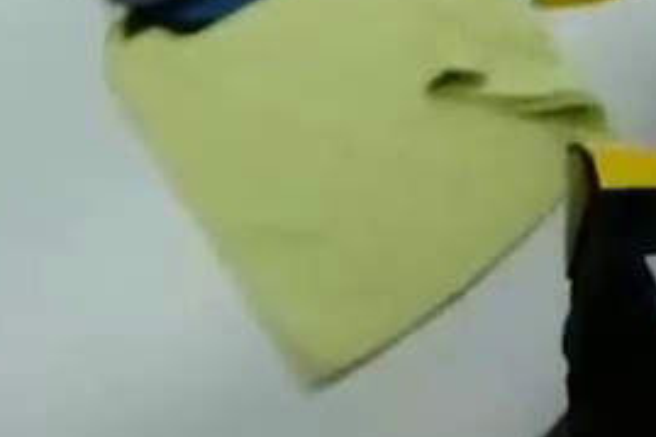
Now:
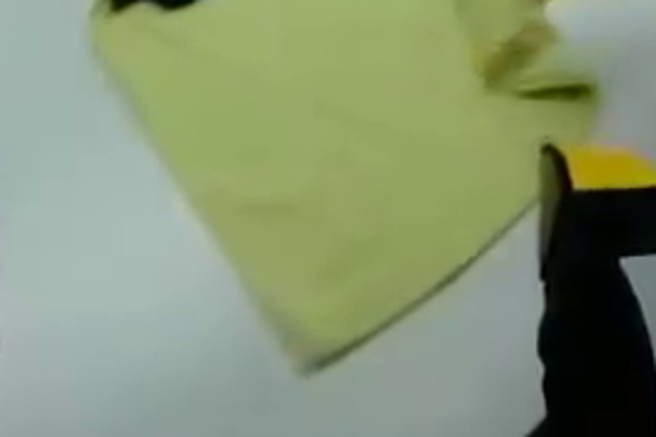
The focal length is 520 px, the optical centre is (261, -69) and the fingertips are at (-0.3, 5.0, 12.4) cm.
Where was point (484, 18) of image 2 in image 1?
[489, 39]
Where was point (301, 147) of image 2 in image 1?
[308, 172]
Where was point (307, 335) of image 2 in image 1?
[312, 354]
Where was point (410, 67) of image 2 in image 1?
[416, 90]
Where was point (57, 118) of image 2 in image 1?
[68, 143]
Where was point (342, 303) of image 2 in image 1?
[347, 323]
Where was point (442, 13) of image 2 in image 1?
[448, 36]
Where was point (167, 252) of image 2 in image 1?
[175, 274]
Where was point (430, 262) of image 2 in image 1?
[435, 281]
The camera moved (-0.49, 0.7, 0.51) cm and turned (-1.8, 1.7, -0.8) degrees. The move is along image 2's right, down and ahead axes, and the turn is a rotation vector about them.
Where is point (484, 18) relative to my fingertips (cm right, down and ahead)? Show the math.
In image 1: (489, 39)
Lens distortion: too large to triangulate
Depth by eye: about 29.0 cm
Right of the camera: about 13.4 cm
Down from the camera: about 5.3 cm
From the fingertips = (right, down, depth) - fingertips = (13.4, 5.3, 29.0) - (-0.3, 5.0, 12.4) = (13.7, 0.3, 16.6) cm
Between the fingers? no
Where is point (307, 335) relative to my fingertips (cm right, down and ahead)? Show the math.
In image 1: (312, 354)
Lens distortion: noticeable, but triangulation still works here
Corrected for the turn = (312, 354) rotated by (1.8, -1.7, 0.8) degrees = (290, 327)
Shift in x = 290 - 307 = -17 px
Pixels from centre = 290 - 261 = 29 px
Depth = (focal length * move right - pixels from centre * move ahead) / shift = (520 * (-0.49) - 29 * 0.51) / (-17) = (-254.8 - 14.79) / (-17) = -269.59 / (-17) = 15.9 cm
Right of the camera: about 1.8 cm
Down from the camera: about 16.0 cm
From the fingertips = (right, down, depth) - fingertips = (1.8, 16.0, 15.9) - (-0.3, 5.0, 12.4) = (2.1, 11.0, 3.5) cm
Between the fingers? no
